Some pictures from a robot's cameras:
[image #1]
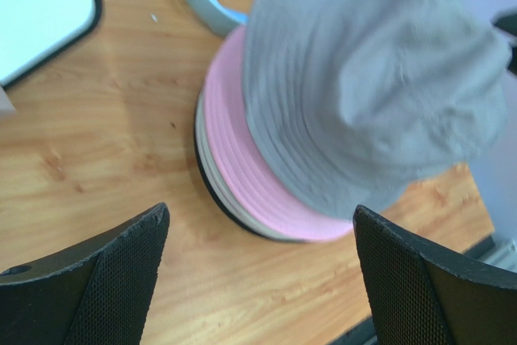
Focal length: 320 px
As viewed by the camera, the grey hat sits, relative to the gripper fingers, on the right.
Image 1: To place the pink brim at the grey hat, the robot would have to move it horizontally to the right in the image.
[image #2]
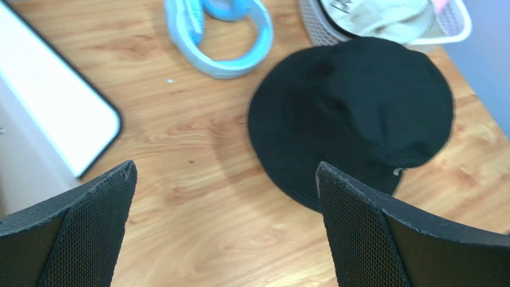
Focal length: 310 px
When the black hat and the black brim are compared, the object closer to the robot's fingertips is the black hat.
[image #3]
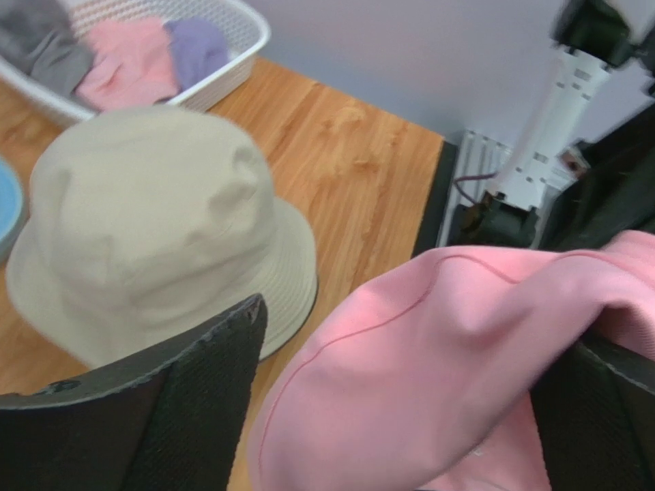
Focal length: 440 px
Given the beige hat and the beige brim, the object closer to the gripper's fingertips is the beige hat.
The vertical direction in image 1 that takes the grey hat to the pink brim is down.
